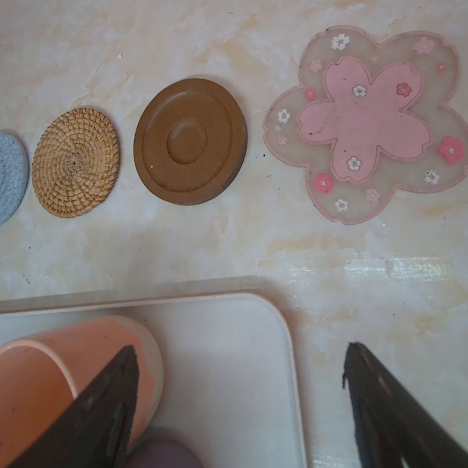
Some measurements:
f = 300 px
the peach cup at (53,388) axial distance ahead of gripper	72 mm
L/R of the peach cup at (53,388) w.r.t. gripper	left
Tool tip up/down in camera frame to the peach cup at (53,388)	down
